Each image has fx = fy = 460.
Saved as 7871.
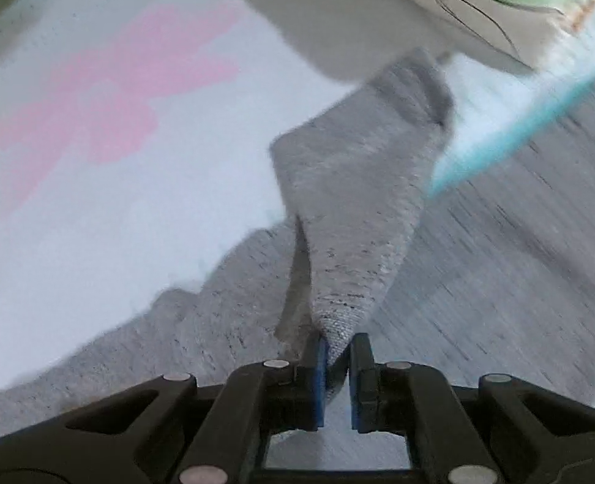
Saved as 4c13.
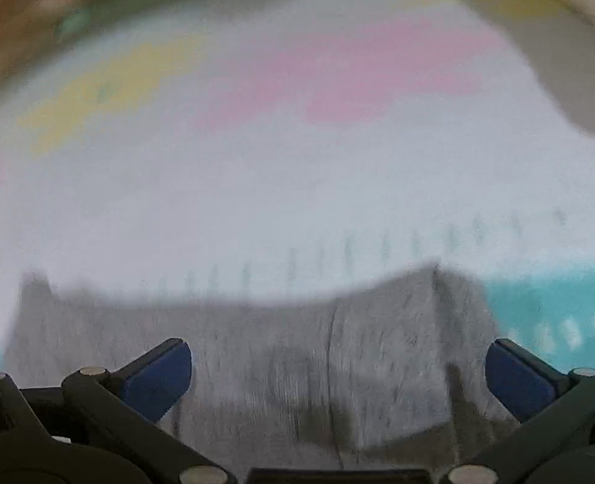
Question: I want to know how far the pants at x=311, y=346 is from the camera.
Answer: 22.0 centimeters.

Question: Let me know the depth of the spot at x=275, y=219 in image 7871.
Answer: 28.8 centimeters.

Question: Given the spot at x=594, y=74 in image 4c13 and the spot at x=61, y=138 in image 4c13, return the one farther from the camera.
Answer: The spot at x=61, y=138 in image 4c13.

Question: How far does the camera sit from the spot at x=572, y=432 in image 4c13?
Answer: 6.4 centimeters.

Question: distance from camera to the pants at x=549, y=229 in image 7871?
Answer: 23.5 centimeters.

